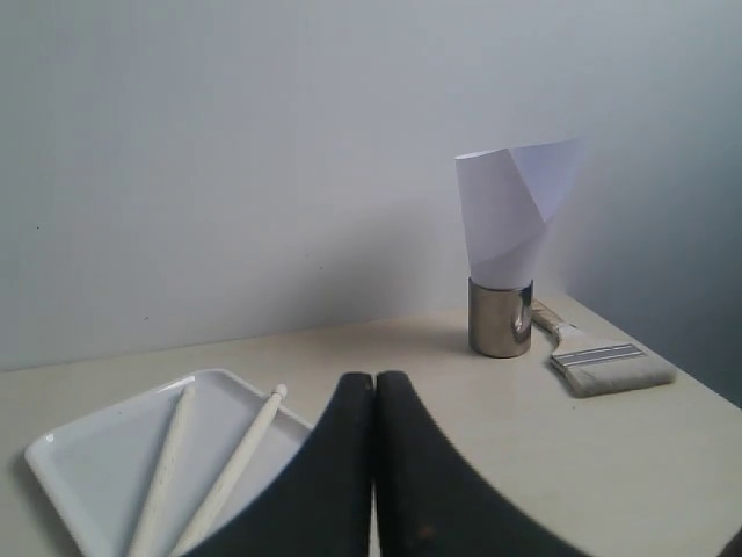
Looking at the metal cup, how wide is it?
6.7cm or so.

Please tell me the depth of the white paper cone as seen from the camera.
Maybe 54.0cm.

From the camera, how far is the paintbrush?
Roughly 58.3cm from the viewpoint.

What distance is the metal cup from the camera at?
Depth: 60.6cm.

